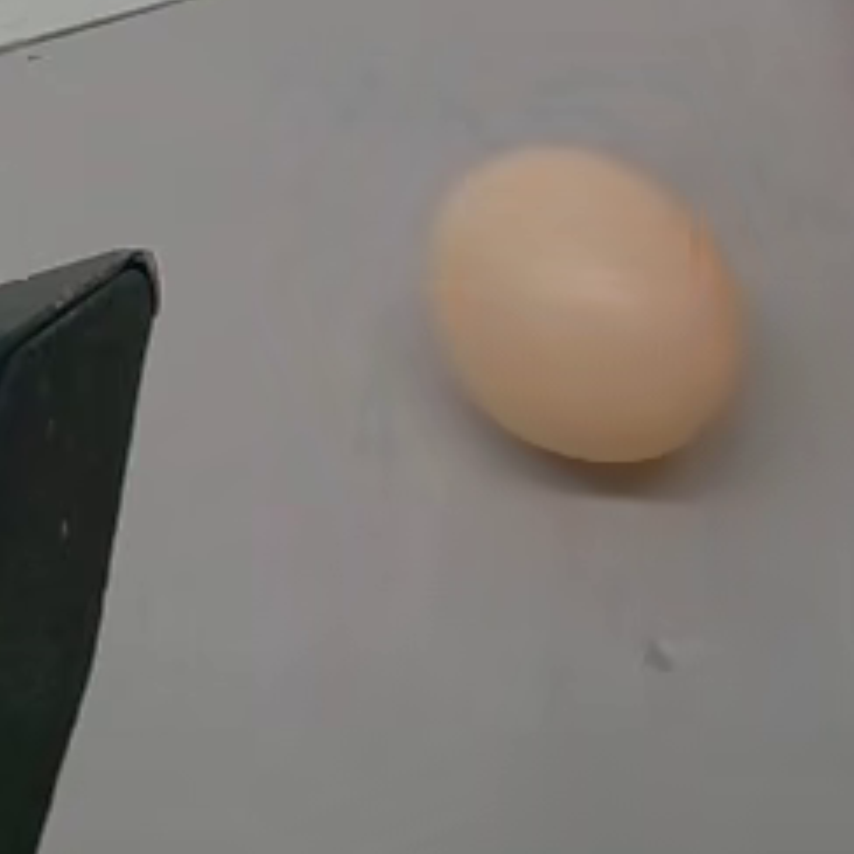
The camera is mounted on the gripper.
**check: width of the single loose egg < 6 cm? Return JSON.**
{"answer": true}

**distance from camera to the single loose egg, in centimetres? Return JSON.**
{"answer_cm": 17.9}

